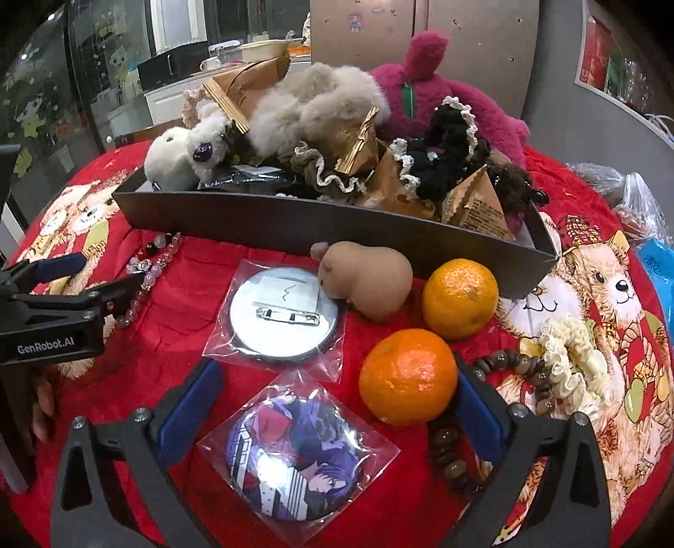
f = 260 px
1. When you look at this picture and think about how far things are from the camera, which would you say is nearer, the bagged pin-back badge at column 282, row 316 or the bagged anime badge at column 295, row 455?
The bagged anime badge
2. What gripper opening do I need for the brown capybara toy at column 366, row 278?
1.0 inches
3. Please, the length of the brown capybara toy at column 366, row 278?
1.9 inches
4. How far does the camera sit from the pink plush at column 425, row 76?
5.5 inches
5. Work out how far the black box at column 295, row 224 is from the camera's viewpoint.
5.1 inches
